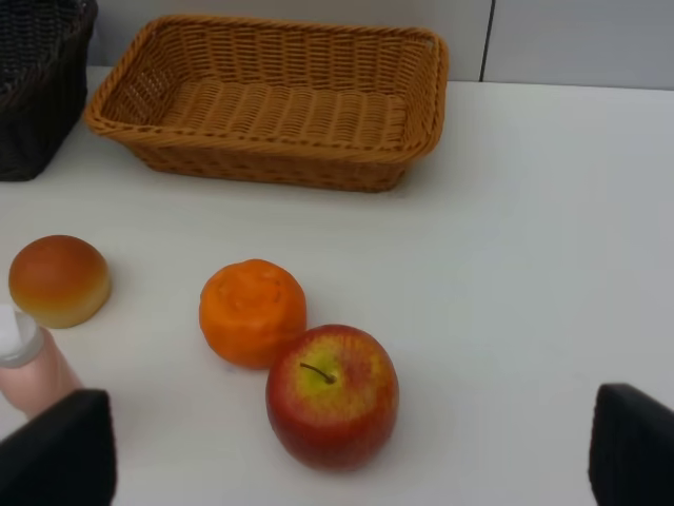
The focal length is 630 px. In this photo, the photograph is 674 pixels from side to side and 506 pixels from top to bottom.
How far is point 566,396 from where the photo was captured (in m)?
0.416

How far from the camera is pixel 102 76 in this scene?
677mm

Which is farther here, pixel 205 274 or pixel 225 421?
pixel 205 274

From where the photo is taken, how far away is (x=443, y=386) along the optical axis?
0.423m

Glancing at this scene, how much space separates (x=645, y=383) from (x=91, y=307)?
38.3 centimetres

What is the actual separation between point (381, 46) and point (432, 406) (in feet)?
1.177

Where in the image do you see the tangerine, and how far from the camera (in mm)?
(252, 311), 399 mm

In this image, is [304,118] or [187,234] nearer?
[187,234]

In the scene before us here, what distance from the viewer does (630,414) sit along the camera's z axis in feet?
0.342

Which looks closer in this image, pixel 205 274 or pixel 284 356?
pixel 284 356

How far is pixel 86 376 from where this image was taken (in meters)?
0.433

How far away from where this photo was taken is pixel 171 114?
2.047 feet

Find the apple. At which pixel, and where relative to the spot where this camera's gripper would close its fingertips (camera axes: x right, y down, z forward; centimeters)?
(332, 395), offset (-0.7, 4.4, 22.4)

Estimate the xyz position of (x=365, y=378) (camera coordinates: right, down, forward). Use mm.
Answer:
(16, 67, 349)

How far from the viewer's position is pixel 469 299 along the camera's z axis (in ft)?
1.545

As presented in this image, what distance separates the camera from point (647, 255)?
1.630 feet

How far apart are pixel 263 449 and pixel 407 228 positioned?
0.713 feet

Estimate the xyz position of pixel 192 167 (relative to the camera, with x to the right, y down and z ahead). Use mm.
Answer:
(-126, -78, 551)

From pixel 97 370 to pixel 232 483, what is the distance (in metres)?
0.129
